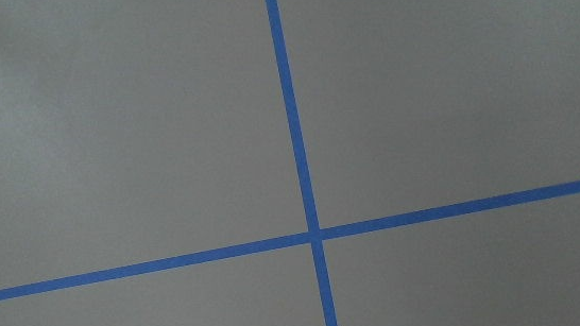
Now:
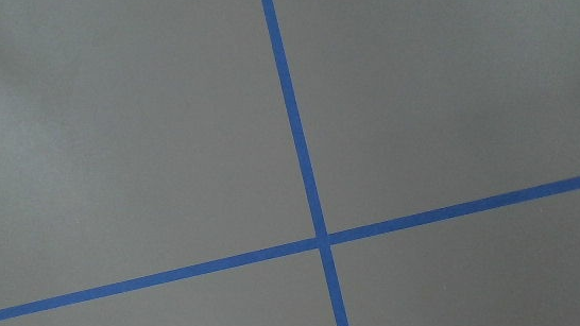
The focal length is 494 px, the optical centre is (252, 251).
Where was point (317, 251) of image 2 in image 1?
[308, 245]
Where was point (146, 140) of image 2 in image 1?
[143, 127]
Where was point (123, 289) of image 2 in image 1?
[117, 275]
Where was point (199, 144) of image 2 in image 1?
[196, 134]
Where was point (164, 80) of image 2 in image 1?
[162, 66]
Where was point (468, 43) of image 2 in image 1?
[469, 42]
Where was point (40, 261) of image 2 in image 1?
[36, 244]
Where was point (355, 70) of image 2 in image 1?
[354, 65]
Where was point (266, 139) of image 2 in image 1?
[263, 132]
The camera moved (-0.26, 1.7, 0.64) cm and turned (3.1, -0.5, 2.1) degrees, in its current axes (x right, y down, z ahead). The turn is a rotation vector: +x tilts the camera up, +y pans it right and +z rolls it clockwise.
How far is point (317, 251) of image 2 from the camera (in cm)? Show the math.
Same point in image 1: (308, 245)
Lens distortion: small
Corrected for the turn = (308, 245) rotated by (-3.1, 0.5, -2.1) degrees = (313, 270)
Parallax in y = 270 - 251 = 19 px
Pixels from centre = 270 - 251 = 19 px
Depth = (focal length * move down - pixels from centre * move ahead) / parallax = (494 * 1.7 - 19 * 0.64) / 19 = (839.8 - 12.16) / 19 = 827.64 / 19 = 43.6 cm
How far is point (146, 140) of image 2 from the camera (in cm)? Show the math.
Same point in image 1: (143, 127)
Lens distortion: small
Corrected for the turn = (143, 127) rotated by (-3.1, 0.5, -2.1) degrees = (145, 159)
Parallax in y = 159 - 140 = 19 px
Pixels from centre = 159 - 251 = -92 px
Depth = (focal length * move down - pixels from centre * move ahead) / parallax = (494 * 1.7 - (-92) * 0.64) / 19 = (839.8 - (-58.88)) / 19 = 898.68 / 19 = 47.3 cm
